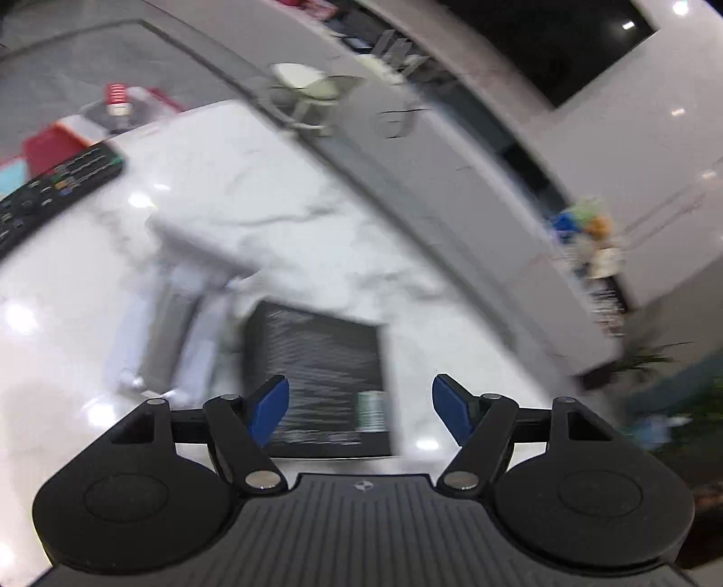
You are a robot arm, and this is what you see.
1. What depth would a depth sensor at the camera report for the spot at pixel (267, 267), in inches?
~10.8 in
2. If I'm looking through this camera, how far away is the spot at pixel (556, 375), in inches?
~56.4 in
3. Can you tell how far the spot at pixel (181, 402) is from the camera, in inches?
~6.9 in
4. So how far away from us is the spot at pixel (316, 203) in this picture, in inches?
~13.7 in
5. For this image, is the spot at pixel (345, 291) less than 9 in away from the camera? True or false?
false
